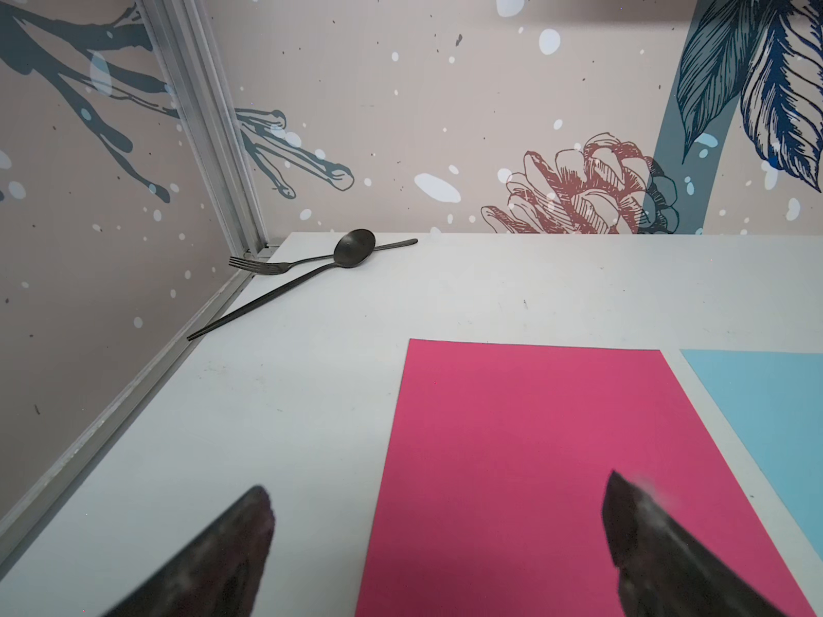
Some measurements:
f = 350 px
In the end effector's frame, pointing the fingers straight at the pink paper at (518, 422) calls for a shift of 5.5 centimeters to the right and 8.9 centimeters down.
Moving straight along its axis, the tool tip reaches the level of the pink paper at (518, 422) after 11.5 centimeters.
